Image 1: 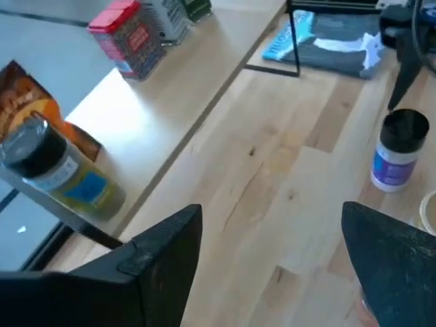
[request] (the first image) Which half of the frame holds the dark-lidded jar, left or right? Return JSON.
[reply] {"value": "left"}
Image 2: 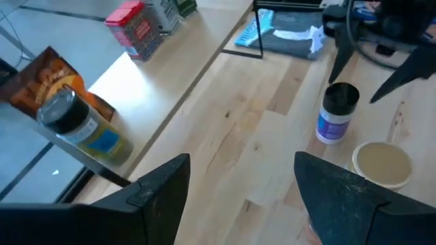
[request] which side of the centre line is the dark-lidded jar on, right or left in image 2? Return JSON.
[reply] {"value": "left"}
